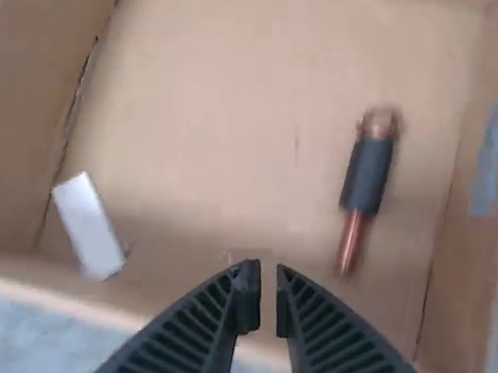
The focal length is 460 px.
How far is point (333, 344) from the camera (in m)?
0.097
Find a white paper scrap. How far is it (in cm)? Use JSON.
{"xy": [89, 225], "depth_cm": 21.6}
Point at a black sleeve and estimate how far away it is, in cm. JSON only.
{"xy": [366, 184], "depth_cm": 20.1}
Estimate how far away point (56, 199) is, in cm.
21.9
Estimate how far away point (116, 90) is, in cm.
22.9
